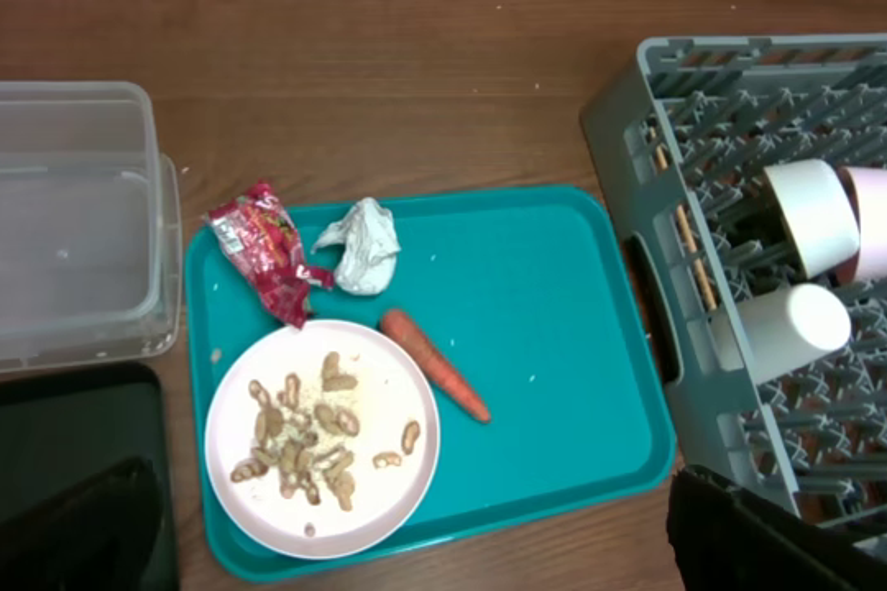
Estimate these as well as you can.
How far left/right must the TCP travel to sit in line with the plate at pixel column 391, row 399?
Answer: Left: 2.3 centimetres
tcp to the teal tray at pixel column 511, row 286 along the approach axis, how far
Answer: 40.1 centimetres
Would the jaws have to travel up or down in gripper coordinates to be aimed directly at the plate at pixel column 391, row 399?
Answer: Down
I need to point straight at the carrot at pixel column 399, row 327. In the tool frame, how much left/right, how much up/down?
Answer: Left: 1.6 centimetres, down: 15.3 centimetres
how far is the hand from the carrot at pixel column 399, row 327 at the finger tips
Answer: 36.4 centimetres
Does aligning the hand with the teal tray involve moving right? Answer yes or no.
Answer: Yes
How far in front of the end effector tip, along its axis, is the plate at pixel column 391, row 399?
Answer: 30.1 centimetres
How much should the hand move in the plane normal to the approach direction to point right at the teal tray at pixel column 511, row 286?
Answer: Right: 9.0 centimetres, down: 14.7 centimetres
